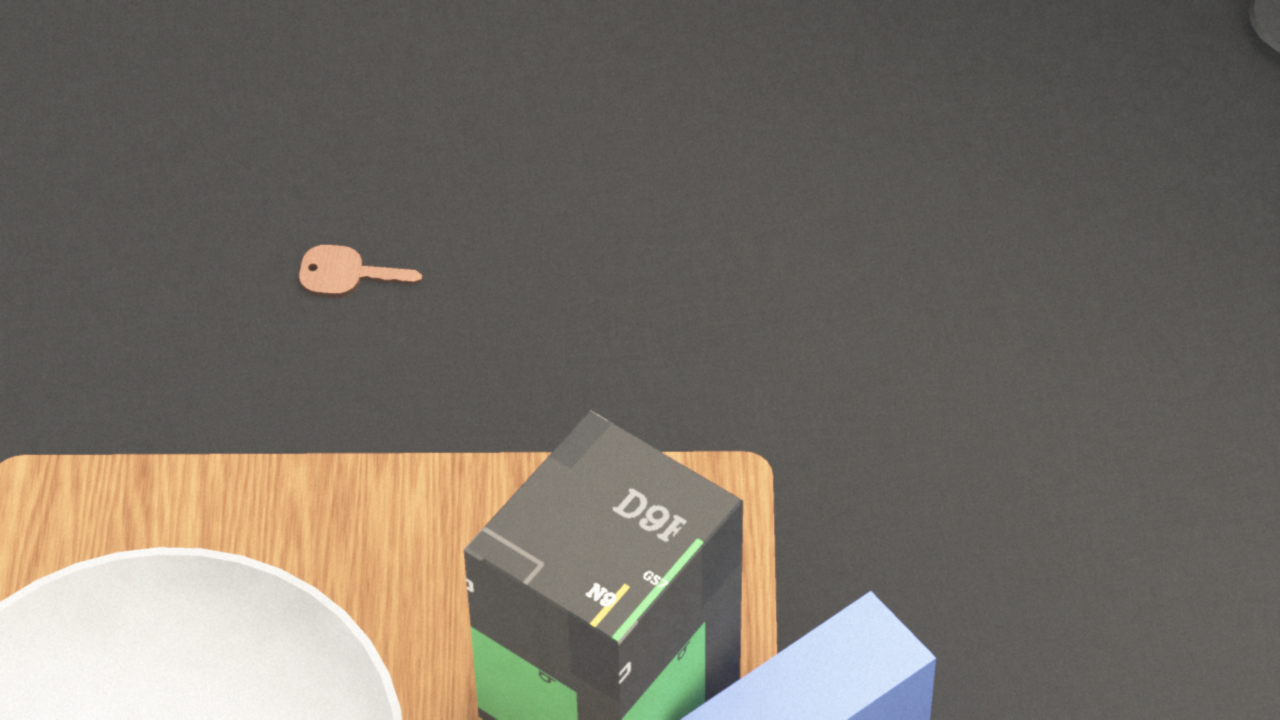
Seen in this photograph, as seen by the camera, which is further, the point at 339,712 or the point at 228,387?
the point at 228,387

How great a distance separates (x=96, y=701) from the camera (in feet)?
4.46

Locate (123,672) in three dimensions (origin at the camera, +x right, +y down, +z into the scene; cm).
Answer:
(-18.9, 11.4, 136.3)

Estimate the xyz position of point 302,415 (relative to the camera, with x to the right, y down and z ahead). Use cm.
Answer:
(-13.1, 2.2, 144.4)

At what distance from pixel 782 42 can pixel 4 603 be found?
16.56 inches

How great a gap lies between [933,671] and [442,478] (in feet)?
0.72

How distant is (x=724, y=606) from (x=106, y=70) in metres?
0.41

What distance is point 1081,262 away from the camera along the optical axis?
1.48 meters

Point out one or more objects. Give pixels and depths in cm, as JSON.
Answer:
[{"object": "key", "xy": [344, 272], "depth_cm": 148.2}]

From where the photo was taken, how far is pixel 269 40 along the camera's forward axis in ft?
5.12

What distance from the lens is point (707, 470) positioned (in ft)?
4.67

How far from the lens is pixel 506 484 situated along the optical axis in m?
1.42

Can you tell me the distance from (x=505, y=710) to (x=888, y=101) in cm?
35.2

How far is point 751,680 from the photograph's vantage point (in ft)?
4.28

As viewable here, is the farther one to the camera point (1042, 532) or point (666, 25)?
point (666, 25)

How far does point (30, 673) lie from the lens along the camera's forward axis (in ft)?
4.43

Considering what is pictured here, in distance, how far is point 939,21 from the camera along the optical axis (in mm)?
1562
